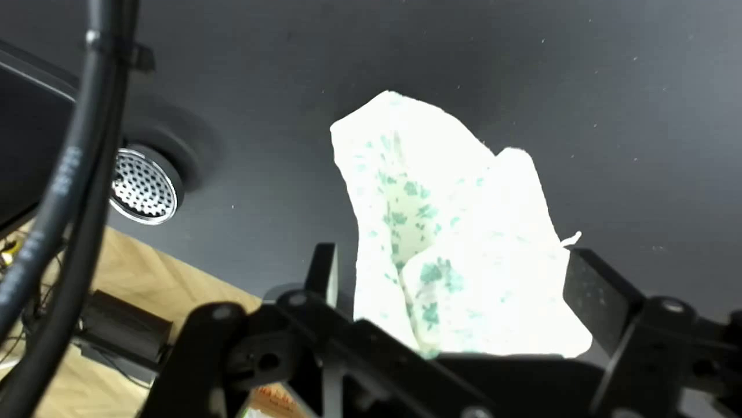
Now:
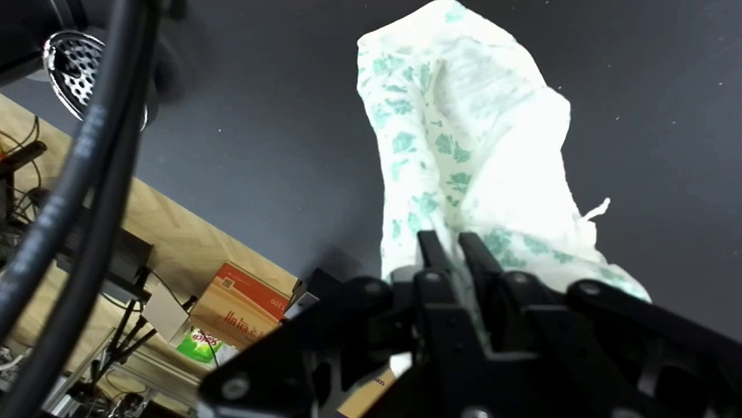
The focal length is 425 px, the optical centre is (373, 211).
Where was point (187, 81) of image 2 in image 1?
[204, 172]
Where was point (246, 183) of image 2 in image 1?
[258, 246]
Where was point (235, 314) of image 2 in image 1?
hidden
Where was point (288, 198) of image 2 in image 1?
[293, 253]
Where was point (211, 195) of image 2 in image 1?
[230, 260]
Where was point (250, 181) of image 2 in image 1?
[261, 244]
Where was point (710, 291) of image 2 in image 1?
[648, 283]
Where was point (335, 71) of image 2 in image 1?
[317, 150]
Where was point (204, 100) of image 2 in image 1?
[219, 185]
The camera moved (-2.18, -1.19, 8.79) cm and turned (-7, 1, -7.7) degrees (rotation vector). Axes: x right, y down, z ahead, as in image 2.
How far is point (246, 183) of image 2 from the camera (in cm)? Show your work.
Same point in image 1: (258, 246)
Lens distortion: small
Without the rotation = (258, 246) rotated by (7, -1, 7.7) degrees = (250, 178)
Parallax in y = 178 − 183 = -5 px, too small to triangulate
Estimated depth ≈ 42.7 cm
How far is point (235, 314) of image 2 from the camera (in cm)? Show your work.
Same point in image 1: hidden, so can't triangulate
Estimated depth ≈ 168.3 cm
